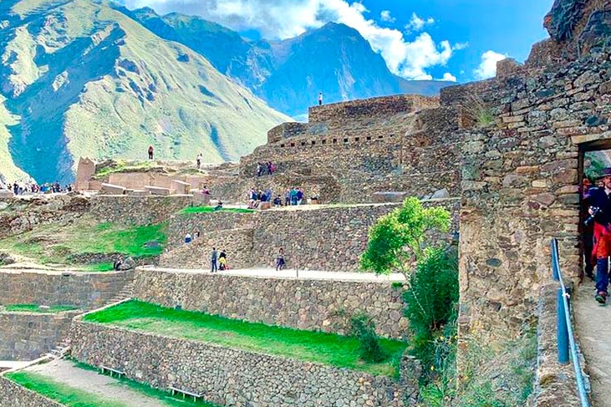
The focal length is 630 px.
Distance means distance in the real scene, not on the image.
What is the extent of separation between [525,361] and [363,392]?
780 centimetres

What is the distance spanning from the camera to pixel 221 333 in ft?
57.2

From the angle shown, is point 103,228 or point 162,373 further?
point 103,228

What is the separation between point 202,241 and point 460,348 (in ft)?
58.6

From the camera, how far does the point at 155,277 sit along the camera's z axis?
913 inches

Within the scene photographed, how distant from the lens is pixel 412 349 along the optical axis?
12.8m

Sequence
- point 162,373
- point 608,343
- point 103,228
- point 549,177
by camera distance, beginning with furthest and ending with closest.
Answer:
point 103,228 → point 162,373 → point 549,177 → point 608,343

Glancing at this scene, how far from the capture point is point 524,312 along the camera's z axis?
7279 millimetres

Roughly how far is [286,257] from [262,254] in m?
1.39

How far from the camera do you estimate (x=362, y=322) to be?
15177 mm

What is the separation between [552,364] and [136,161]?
42804 mm

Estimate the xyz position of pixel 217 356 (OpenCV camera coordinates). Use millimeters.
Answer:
(-2253, 3926, 16099)

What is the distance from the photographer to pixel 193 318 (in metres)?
19.8

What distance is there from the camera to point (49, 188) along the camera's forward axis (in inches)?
1663

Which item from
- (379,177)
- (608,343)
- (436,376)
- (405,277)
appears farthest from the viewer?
(379,177)

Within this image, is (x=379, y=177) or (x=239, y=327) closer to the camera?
(x=239, y=327)

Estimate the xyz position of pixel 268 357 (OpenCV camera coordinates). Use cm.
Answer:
(-86, 360, 1470)

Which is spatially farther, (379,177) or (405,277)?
(379,177)

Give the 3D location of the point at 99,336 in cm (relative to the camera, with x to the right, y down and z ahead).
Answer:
(-679, 437, 2062)

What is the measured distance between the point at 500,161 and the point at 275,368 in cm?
877

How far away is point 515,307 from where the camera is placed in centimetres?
738

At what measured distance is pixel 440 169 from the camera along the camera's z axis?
22.8 metres

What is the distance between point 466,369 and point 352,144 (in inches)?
879
